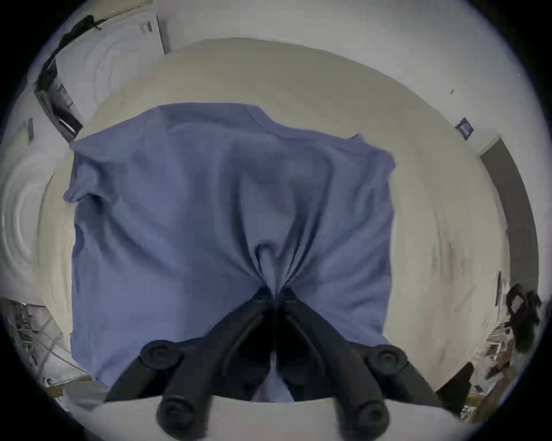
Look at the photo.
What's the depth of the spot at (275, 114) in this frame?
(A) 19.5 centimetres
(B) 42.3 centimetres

A

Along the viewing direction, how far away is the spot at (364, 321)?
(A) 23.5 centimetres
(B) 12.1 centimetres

B

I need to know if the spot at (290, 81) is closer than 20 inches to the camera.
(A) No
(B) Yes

B

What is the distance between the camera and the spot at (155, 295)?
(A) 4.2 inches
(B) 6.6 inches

A

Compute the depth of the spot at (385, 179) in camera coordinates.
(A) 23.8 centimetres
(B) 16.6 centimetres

B

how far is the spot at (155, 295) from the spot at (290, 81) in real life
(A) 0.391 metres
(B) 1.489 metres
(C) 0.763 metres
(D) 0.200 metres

A

